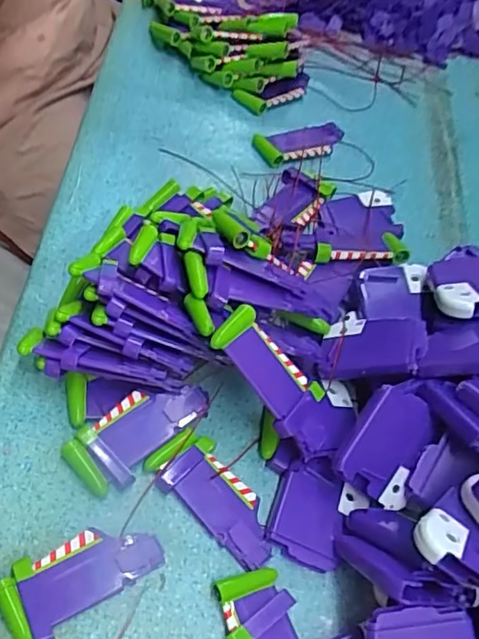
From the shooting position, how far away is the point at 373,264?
17.25 inches

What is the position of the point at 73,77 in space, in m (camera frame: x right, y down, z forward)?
(-0.233, -0.316, 0.793)

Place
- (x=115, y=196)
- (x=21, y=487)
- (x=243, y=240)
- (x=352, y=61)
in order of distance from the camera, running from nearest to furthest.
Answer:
(x=21, y=487)
(x=243, y=240)
(x=115, y=196)
(x=352, y=61)

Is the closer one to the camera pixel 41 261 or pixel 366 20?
pixel 41 261

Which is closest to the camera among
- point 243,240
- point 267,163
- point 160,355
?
point 160,355

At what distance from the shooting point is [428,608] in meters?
0.255

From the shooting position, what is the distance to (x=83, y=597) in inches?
10.01

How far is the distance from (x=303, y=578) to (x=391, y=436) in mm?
94

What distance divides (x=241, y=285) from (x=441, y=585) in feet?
0.666

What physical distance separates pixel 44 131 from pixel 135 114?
9.93 inches

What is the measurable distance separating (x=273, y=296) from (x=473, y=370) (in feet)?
0.398

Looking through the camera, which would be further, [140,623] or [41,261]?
[41,261]

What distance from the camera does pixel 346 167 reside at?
0.542 metres

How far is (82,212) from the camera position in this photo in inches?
17.50

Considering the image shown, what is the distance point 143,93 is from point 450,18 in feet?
1.148

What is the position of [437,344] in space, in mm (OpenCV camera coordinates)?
(123, 22, 388)

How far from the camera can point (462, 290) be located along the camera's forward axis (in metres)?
0.384

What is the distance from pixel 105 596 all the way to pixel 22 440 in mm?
108

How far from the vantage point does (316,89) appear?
23.79 inches

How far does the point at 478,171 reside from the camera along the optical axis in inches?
22.99

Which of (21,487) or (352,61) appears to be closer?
(21,487)

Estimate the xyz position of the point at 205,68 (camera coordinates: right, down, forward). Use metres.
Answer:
(-0.040, -0.226, 0.577)

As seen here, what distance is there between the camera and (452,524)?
0.272m
